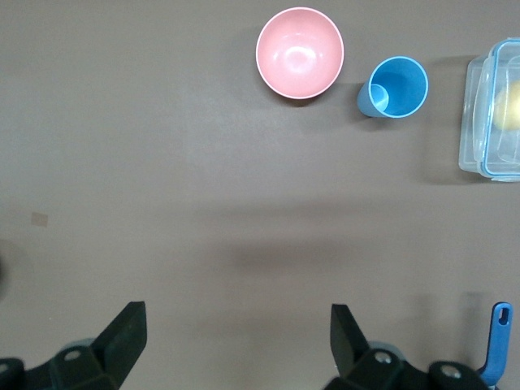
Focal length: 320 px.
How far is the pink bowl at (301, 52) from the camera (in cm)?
50.0
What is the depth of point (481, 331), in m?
0.593
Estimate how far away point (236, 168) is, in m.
0.557
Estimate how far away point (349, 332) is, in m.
0.121
